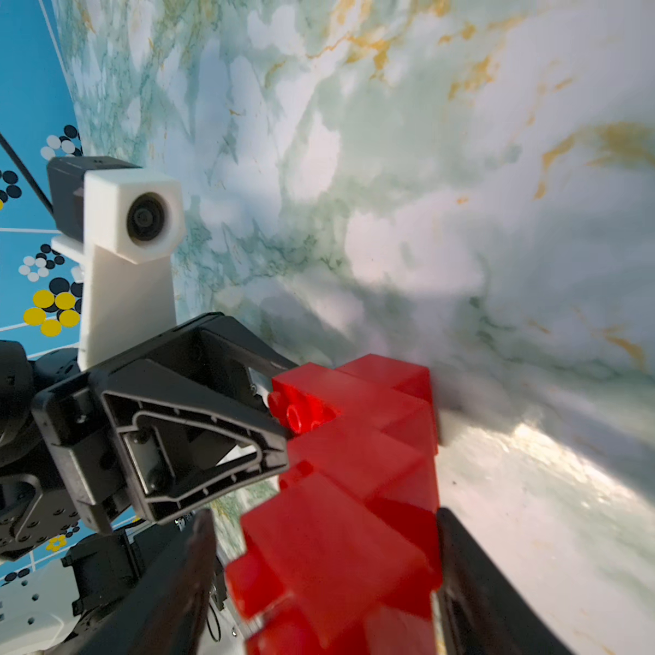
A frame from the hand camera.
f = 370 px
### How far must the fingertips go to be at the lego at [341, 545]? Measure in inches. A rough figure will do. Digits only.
1

